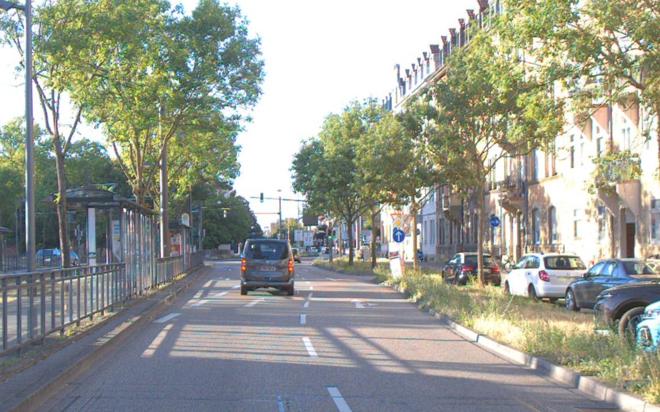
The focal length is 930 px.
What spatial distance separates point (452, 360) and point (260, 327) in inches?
221

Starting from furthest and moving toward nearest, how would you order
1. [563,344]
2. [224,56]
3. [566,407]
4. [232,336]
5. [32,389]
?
[224,56], [232,336], [563,344], [566,407], [32,389]

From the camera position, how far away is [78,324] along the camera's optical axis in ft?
49.5

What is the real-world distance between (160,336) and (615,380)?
8.12 metres

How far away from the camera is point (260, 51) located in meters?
32.2

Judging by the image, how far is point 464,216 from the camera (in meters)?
70.5

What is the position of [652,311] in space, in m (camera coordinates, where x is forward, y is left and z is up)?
(13.77, -4.68, -1.46)

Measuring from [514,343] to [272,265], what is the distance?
55.5ft

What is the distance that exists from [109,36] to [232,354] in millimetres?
7461

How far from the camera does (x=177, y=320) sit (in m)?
19.0

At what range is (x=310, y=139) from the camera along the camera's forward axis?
69335 millimetres

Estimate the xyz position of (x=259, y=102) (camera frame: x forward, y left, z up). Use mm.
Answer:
(33638, 2584, 3580)

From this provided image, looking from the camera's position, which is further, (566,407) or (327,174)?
(327,174)

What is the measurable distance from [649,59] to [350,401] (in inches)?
371

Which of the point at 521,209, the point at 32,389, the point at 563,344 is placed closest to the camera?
the point at 32,389

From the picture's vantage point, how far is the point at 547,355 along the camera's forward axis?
12.8 metres

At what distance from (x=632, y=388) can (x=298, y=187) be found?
5822cm

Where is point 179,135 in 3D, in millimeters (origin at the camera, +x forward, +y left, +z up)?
(35309, 5766, 2597)

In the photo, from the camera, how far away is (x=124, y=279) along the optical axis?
21327mm

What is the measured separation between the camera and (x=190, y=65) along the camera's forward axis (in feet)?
101

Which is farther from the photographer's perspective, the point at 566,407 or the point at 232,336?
the point at 232,336

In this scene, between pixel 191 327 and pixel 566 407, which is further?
pixel 191 327

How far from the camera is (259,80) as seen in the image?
34.2m
